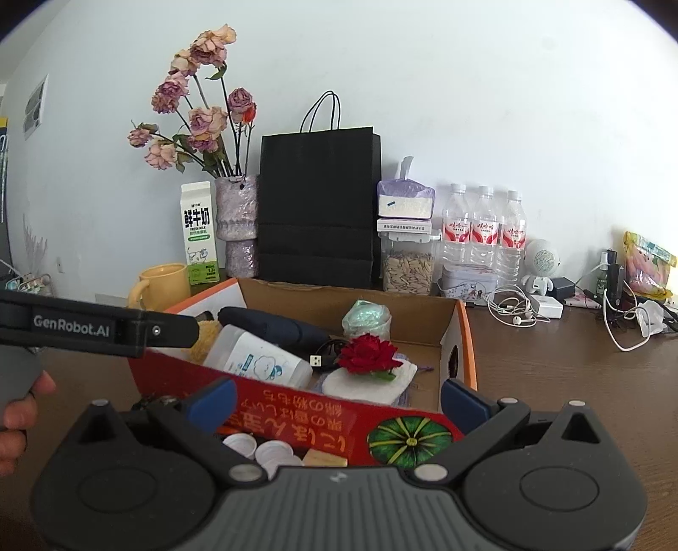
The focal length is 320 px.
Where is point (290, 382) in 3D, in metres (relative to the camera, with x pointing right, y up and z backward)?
(-0.040, -0.061, -0.245)

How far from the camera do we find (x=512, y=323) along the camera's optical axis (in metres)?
0.483

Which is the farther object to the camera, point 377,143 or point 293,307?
point 377,143

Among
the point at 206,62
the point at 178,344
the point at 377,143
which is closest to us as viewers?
the point at 178,344

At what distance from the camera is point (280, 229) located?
653 mm

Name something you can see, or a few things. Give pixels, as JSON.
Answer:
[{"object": "USB plug", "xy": [315, 360]}]

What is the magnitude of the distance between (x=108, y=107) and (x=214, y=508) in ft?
4.611

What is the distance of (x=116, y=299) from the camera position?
1.064 metres

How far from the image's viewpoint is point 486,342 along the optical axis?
0.426m

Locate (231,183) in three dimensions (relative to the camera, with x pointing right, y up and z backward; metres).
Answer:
(-0.238, 0.269, -0.629)

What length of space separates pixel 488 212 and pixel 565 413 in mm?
622

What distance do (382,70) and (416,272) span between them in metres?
0.476

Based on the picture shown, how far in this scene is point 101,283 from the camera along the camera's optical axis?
107.5cm

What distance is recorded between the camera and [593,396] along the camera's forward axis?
0.280 m

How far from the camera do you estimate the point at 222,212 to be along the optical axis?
660mm

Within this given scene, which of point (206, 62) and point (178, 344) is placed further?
point (206, 62)

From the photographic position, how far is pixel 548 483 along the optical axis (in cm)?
4.5

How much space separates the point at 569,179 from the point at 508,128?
0.183m
